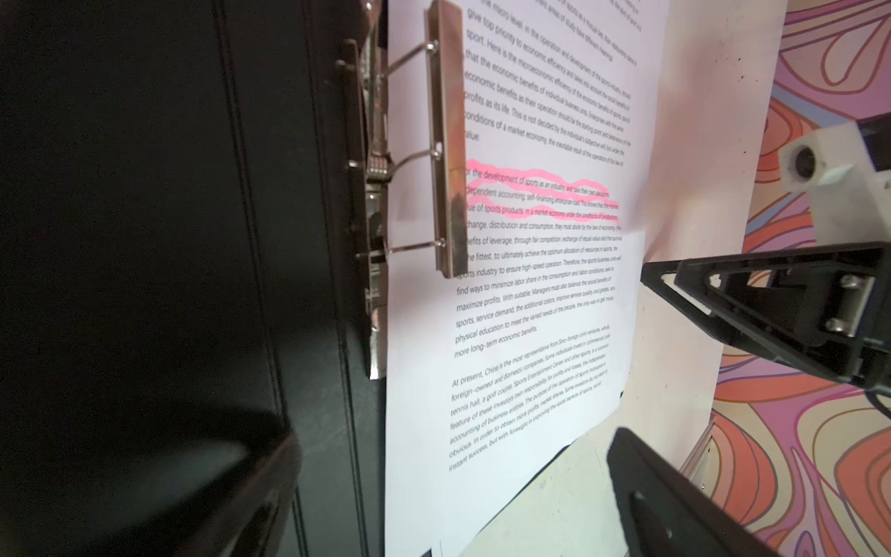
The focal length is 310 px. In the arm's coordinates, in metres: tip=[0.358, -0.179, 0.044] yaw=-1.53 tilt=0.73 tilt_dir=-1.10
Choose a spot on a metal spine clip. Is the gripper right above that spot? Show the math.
Metal spine clip: at (366, 72)
Spot straight below the gripper: (389, 404)
Gap right in the image: about -0.005 m
Gap up in the image: about 0.107 m
Image right, in the arm's axes = (cos(yaw), sin(yaw)) = (cos(-1.53), sin(-1.53)) = (0.041, -0.999)
Image up, in the arm's axes = (-sin(yaw), cos(yaw)) = (0.999, 0.041)
Move = gap right * image right + gap up * image up = -0.005 * (0.041, -0.999) + 0.107 * (0.999, 0.041) = (0.107, 0.009) m
Target = tip + move = (0.358, -0.179) + (0.107, 0.009) = (0.465, -0.170) m
Distance to move = sqrt(0.107^2 + 0.009^2) = 0.107 m
Lined up (within 0.02 m)? 0.107 >= 0.02, so no
